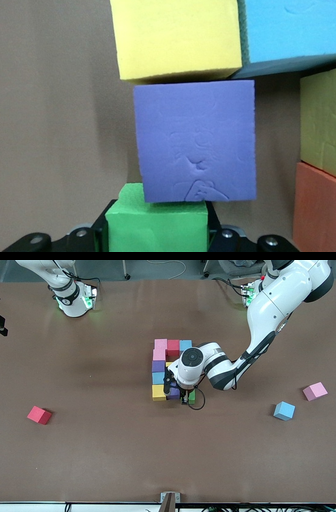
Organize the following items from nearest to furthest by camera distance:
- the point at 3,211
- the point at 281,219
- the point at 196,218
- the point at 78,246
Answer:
the point at 78,246 → the point at 196,218 → the point at 281,219 → the point at 3,211

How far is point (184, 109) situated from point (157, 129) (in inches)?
0.66

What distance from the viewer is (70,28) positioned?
176 millimetres

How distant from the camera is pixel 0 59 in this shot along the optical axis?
18.4 centimetres

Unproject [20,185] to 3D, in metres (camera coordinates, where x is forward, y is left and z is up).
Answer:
(0.192, 0.119, -0.048)

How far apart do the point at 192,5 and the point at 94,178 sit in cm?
14.1

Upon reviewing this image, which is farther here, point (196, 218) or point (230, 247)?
point (196, 218)

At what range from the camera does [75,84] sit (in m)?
0.180

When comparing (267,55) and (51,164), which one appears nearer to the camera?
(267,55)

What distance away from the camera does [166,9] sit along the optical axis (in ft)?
0.364

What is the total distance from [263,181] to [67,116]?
6.16 inches

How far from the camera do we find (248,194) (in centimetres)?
11.7

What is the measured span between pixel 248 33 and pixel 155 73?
0.156 feet

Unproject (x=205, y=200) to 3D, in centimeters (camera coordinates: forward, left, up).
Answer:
(15.2, -2.5, -4.9)

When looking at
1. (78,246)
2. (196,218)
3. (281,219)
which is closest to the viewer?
(78,246)

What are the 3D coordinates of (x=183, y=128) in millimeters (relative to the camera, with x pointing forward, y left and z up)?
(117, -7, -1)

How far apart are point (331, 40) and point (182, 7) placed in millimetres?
72

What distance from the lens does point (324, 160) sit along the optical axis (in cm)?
13.9

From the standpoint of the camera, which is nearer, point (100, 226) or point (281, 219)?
point (100, 226)

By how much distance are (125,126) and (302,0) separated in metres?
0.132

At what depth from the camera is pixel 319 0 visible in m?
0.108

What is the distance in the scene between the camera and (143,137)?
0.392ft

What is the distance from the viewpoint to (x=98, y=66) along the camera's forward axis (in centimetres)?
17.7
